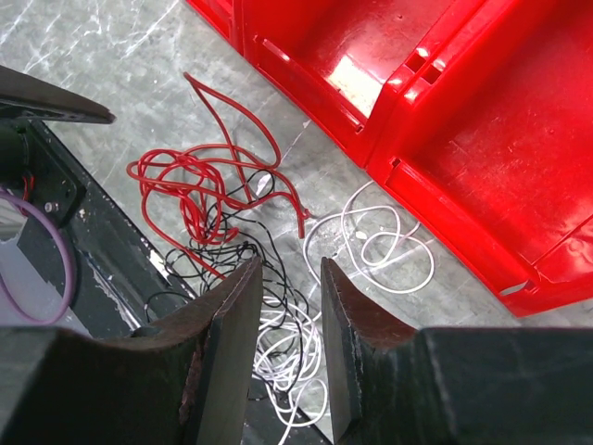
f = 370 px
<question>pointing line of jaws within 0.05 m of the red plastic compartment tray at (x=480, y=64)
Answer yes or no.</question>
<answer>No.</answer>
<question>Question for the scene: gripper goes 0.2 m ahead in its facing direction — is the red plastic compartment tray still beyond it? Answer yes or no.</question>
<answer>No.</answer>
